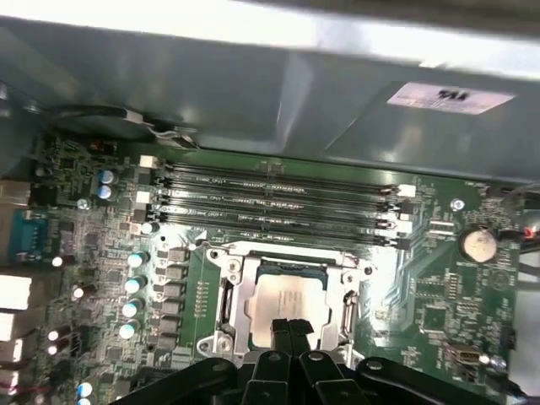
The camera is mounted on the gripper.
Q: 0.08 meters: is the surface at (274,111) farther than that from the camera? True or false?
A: True.
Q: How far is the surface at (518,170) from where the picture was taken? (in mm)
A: The estimated depth of the surface at (518,170) from the camera is 176 millimeters.
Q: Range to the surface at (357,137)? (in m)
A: Along the camera's viewing axis, the surface at (357,137) is 0.149 meters out.
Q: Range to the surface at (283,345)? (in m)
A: The distance between the lens and the surface at (283,345) is 0.130 meters.
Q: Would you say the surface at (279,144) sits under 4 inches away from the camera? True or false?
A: False.
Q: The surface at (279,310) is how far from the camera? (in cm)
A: The distance between the lens and the surface at (279,310) is 19.5 centimeters.
